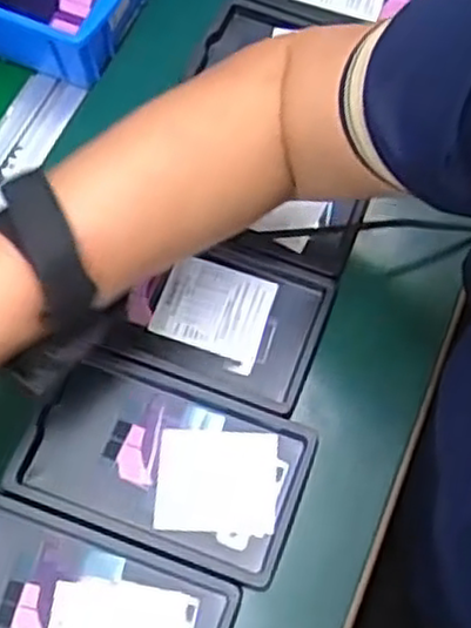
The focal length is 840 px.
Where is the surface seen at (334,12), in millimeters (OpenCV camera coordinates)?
(75, -230, 619)

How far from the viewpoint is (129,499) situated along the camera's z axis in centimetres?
49.5

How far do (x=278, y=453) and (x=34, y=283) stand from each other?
0.647 feet

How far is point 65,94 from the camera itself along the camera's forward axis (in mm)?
601

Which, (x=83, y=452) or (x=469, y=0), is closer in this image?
(x=469, y=0)

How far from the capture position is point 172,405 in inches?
20.18

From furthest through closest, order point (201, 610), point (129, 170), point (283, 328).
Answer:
1. point (283, 328)
2. point (201, 610)
3. point (129, 170)

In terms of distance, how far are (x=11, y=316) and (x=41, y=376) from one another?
0.179 ft

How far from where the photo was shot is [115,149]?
1.276 feet

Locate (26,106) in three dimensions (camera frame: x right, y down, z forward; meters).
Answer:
(-0.147, -0.147, 0.594)

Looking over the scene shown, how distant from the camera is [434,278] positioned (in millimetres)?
541

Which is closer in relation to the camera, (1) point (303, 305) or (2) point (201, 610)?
(2) point (201, 610)

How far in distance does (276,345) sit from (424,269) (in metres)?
0.113

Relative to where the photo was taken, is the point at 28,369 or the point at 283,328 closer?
the point at 28,369

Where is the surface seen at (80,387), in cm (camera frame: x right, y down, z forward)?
(-9.3, 4.4, 51.8)

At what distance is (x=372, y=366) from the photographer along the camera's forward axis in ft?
1.738

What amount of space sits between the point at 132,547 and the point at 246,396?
10.5cm

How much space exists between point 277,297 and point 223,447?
100 mm

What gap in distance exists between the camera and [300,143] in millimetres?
413

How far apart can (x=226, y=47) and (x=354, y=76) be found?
26.7cm

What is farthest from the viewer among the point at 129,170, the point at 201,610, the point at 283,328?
the point at 283,328

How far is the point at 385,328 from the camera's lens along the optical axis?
1.748 ft

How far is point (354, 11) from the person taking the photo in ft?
2.049
